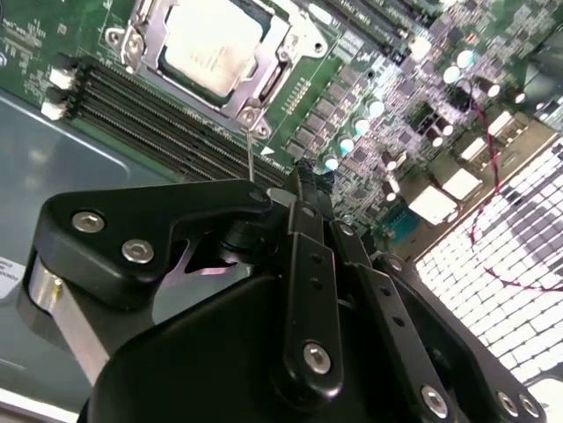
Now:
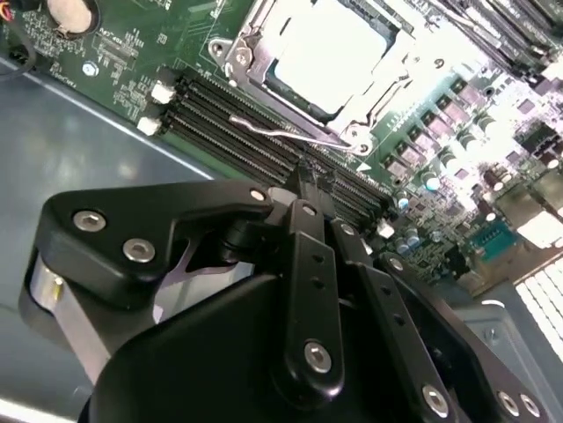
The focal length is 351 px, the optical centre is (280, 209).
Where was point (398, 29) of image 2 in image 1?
[272, 15]
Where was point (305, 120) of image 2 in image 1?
[202, 104]
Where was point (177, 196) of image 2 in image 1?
on the gripper
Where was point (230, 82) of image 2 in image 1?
[128, 69]
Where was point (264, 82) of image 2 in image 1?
[158, 68]
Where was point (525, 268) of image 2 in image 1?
[424, 245]
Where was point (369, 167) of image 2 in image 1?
[272, 151]
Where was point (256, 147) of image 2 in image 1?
[163, 133]
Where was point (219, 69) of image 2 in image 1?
[117, 57]
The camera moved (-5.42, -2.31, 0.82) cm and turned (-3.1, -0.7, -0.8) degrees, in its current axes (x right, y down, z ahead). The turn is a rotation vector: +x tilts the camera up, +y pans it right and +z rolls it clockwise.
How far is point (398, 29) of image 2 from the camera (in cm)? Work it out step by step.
In image 1: (272, 15)
Lens distortion: small
Corrected for the turn = (272, 15) rotated by (3.1, 0.7, 0.8) degrees = (279, -11)
Parallax in x = 279 − 398 = -119 px
Pixels from centre = 279 − 280 = -1 px
Depth = (focal length × move right − pixels from centre × move ahead) ÷ parallax = (351 × (-5.42) − (-1) × 0.82) ÷ (-119) = (-1902.42 − (-0.82)) ÷ (-119) = -1901.6 ÷ (-119) = 16.0 cm
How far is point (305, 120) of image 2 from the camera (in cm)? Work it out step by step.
In image 1: (202, 104)
Lens distortion: small
Corrected for the turn = (202, 104) rotated by (3.1, 0.7, 0.8) degrees = (207, 82)
Parallax in x = 207 − 305 = -98 px
Pixels from centre = 207 − 280 = -73 px
Depth = (focal length × move right − pixels from centre × move ahead) ÷ parallax = (351 × (-5.42) − (-73) × 0.82) ÷ (-98) = (-1902.42 − (-59.86)) ÷ (-98) = -1842.56 ÷ (-98) = 18.8 cm
